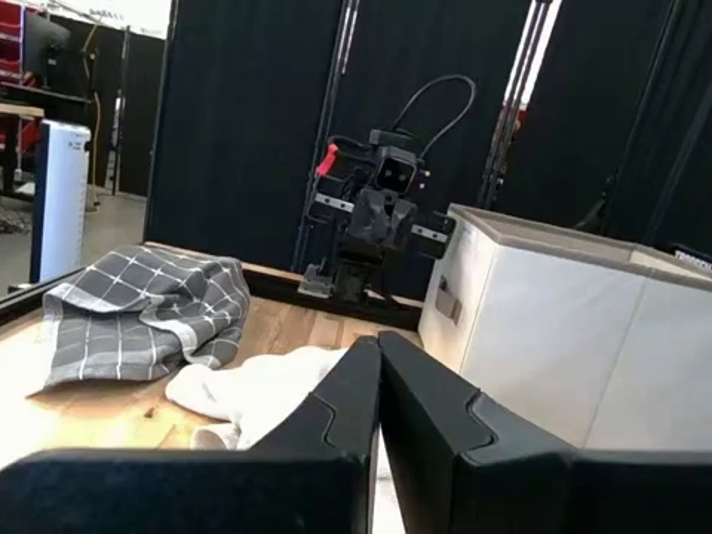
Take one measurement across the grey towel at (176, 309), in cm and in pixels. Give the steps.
Real size ≈ 22.8 cm
Edge pixels: (45, 319), (247, 305)
Size in pixels = sqrt((247 - 45)^2 + (319 - 305)^2) = 202 px
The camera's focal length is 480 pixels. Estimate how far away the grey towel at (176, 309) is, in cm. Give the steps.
Depth = focal length * real size / size in pixels = 480 * 22.8 / 202 = 54.2 cm
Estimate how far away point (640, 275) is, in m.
0.44
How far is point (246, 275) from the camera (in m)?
0.85
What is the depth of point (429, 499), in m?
0.07
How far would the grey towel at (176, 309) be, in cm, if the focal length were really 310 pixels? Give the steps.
Depth = focal length * real size / size in pixels = 310 * 22.8 / 202 = 35.0 cm
